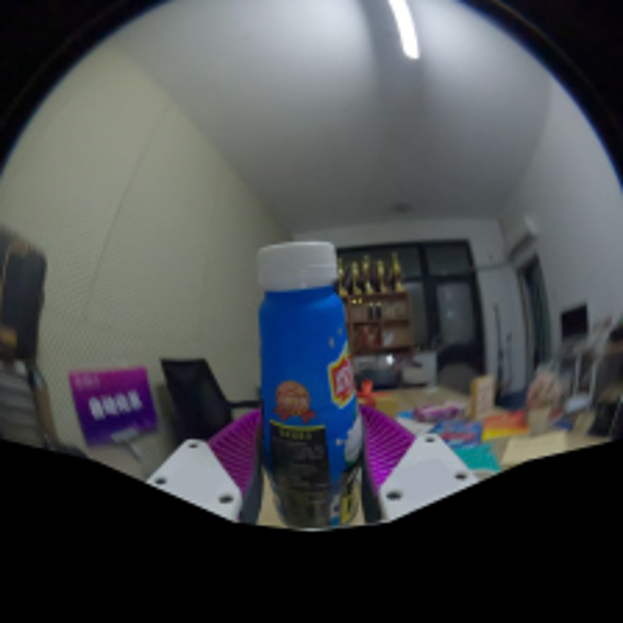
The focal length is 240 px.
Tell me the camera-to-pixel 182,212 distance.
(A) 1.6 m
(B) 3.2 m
A

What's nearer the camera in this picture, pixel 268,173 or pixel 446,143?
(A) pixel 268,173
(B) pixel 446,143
B

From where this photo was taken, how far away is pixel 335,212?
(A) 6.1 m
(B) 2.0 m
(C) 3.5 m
C

